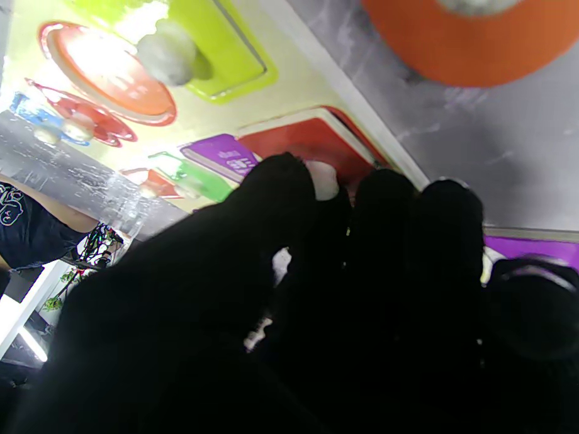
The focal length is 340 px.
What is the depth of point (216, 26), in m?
0.078
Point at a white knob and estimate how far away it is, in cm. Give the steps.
Location: (167, 48)
Edge pixels: (150, 75), (188, 35)
Apparent size = √((188 - 150)² + (75 - 35)²) = 55 px
Real size ≈ 1.4 cm
Distance from the camera = focal length × real size / apparent size = 340 × 1.4 / 55 = 8.7 cm
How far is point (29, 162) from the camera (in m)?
0.372
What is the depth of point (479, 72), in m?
0.064
